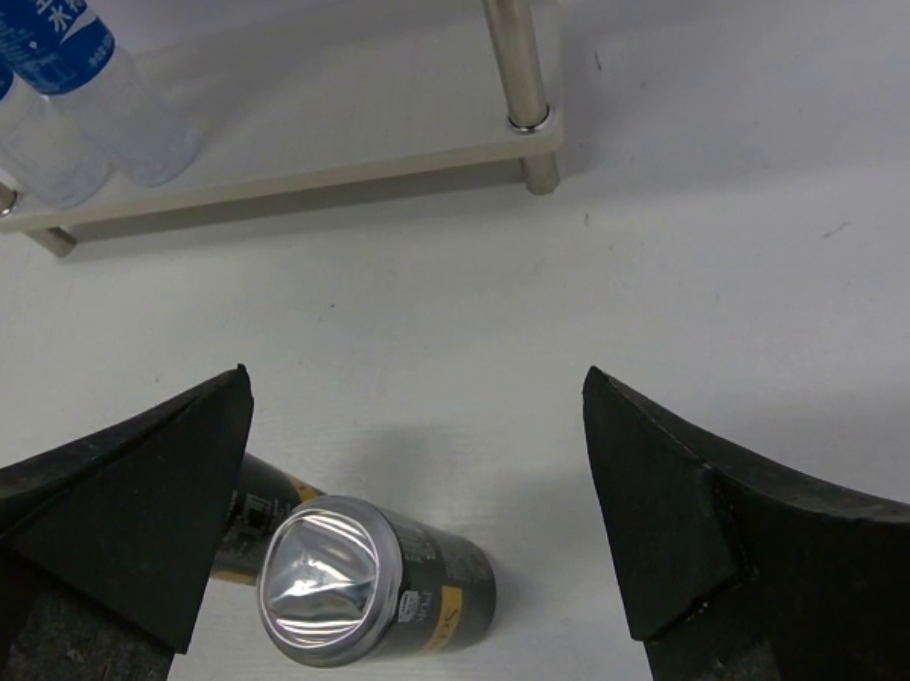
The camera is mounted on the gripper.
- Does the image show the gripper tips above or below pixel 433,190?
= below
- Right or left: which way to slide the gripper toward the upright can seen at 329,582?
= left
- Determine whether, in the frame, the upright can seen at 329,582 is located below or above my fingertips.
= below
